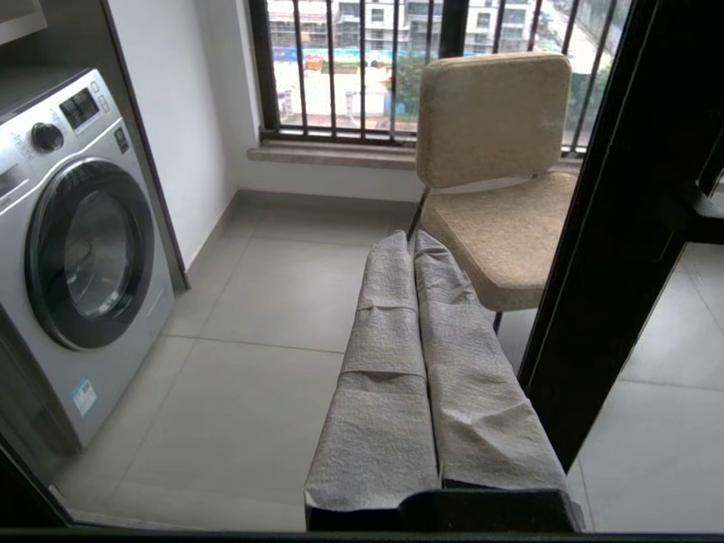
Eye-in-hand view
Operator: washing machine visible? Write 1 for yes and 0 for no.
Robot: 1
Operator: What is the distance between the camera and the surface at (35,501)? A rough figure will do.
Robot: 39 in
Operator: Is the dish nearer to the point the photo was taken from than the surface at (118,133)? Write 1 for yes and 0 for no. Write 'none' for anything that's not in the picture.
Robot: none
